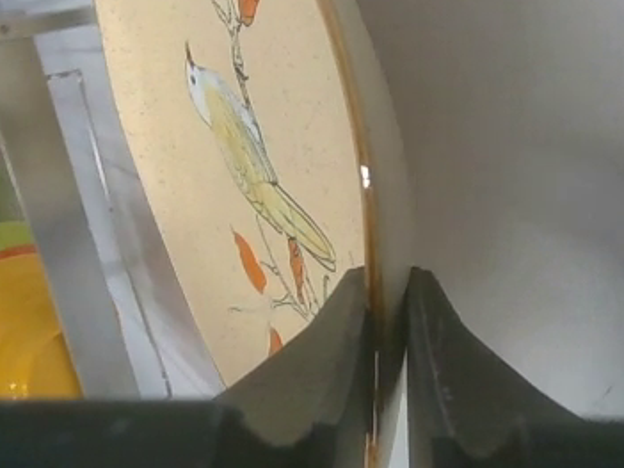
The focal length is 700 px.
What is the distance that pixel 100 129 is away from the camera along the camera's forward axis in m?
0.508

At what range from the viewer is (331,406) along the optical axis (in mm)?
78

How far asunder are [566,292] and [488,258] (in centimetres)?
2.6

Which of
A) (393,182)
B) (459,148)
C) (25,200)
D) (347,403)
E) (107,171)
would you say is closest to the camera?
(347,403)

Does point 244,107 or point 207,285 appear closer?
point 244,107

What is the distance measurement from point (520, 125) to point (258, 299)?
0.397ft

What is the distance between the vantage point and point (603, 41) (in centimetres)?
12.5

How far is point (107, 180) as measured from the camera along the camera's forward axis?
539 millimetres

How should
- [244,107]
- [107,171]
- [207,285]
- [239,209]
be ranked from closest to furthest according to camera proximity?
1. [244,107]
2. [239,209]
3. [207,285]
4. [107,171]

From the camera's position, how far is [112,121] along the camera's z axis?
47.1 centimetres

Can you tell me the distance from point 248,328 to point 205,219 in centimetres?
4.3

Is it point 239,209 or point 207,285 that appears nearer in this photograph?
point 239,209

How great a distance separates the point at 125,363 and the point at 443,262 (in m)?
0.285

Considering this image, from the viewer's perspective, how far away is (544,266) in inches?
6.08

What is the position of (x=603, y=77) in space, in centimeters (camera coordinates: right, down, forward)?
(5.6, -3.0, 12.7)

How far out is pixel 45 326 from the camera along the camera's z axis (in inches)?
15.96

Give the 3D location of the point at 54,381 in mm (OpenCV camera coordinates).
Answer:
(-143, 82, 408)

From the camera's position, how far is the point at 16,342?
0.399m

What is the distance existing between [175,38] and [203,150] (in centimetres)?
3.9

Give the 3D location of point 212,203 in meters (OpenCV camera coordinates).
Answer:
(-0.035, -0.011, 0.254)

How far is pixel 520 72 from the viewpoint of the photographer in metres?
0.147

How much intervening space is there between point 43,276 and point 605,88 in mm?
339

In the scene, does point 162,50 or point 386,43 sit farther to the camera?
point 162,50
